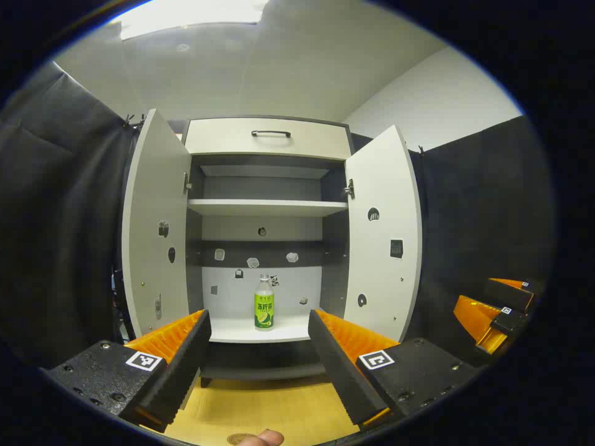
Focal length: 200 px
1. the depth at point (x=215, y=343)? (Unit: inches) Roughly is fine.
24 in
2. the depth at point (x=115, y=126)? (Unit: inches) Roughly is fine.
20 in
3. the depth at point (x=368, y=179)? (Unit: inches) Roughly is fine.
18 in
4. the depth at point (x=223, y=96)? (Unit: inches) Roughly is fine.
64 in
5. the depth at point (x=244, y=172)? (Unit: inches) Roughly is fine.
27 in
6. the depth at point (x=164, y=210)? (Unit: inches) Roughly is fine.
12 in
